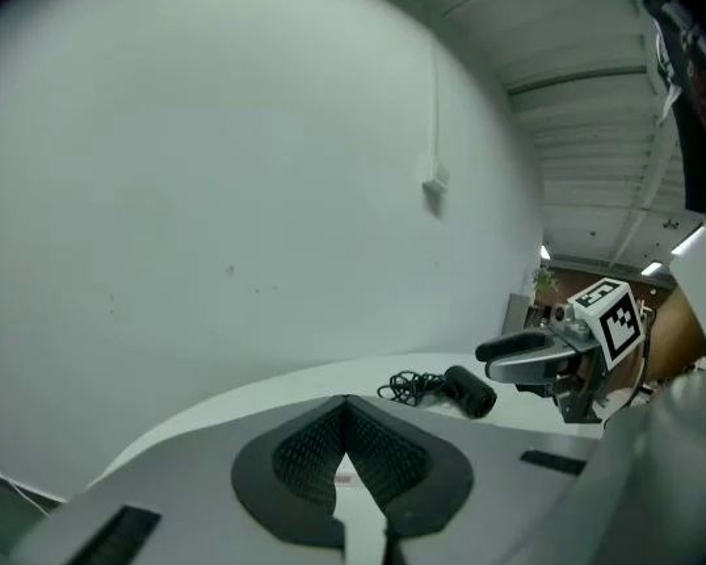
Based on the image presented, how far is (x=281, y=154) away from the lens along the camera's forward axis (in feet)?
1.182

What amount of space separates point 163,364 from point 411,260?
0.676m

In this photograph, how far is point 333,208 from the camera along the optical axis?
43.9 cm

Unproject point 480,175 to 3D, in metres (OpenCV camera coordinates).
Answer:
(0.581, -0.494, 0.771)

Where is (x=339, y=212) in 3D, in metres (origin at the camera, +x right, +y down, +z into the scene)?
(-0.031, -0.163, 0.447)

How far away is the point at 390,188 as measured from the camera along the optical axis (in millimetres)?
514

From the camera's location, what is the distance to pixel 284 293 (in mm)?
405

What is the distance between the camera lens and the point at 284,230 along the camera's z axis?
1.274ft

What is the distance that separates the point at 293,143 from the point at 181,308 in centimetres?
40.0

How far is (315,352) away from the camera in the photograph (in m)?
0.459

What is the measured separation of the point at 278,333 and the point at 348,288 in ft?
0.643

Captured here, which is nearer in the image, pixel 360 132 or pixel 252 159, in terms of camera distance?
pixel 252 159

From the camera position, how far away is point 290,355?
1.398ft

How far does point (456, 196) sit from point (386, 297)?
484mm

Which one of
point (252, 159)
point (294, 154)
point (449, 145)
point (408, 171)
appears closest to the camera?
point (252, 159)

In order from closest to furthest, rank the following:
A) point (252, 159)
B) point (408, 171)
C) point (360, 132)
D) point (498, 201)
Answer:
point (252, 159) → point (360, 132) → point (408, 171) → point (498, 201)

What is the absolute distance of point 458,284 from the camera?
29.42 inches

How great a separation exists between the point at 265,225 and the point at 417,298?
49.2 cm

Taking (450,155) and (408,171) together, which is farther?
(450,155)

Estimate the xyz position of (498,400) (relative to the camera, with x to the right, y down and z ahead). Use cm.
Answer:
(36.7, 28.4, 38.3)

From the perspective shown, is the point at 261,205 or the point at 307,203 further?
the point at 307,203

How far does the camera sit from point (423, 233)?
23.65 inches

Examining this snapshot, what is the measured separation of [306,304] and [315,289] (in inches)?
1.53
